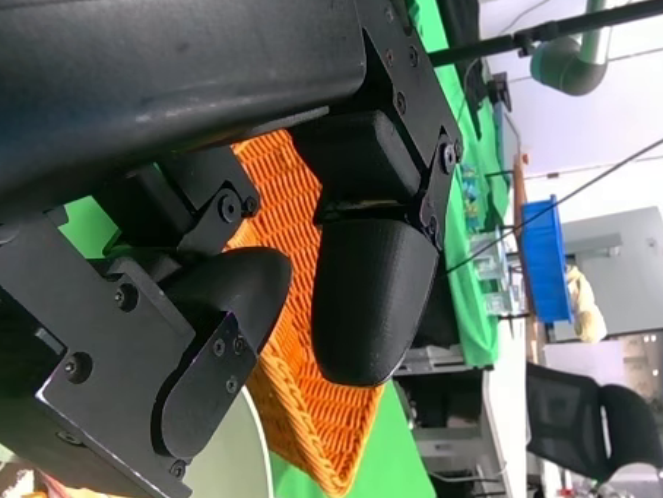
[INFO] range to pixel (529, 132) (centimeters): 212.6
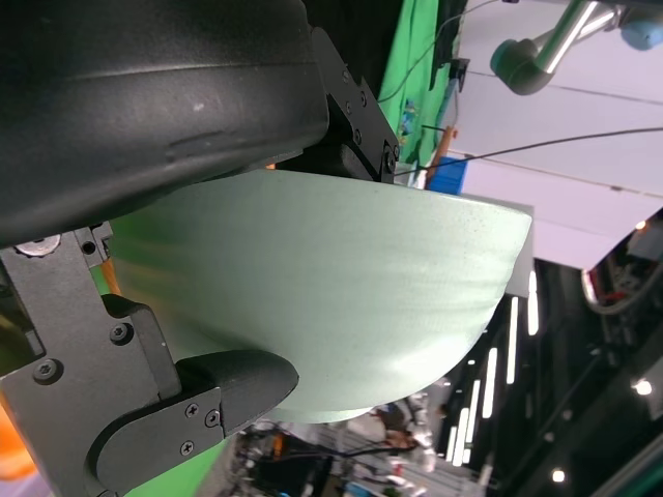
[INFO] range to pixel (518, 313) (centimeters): 534.1
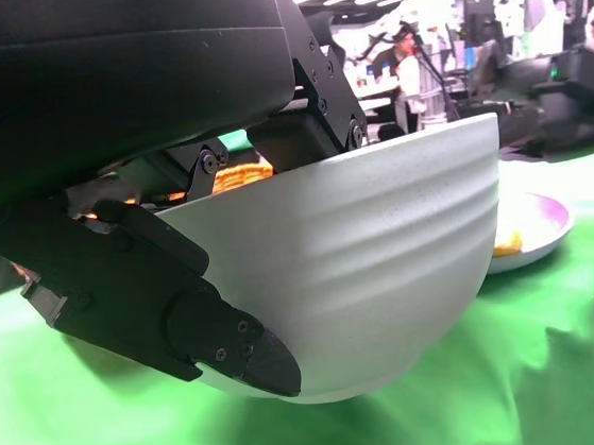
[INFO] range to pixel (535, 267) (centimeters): 34.3
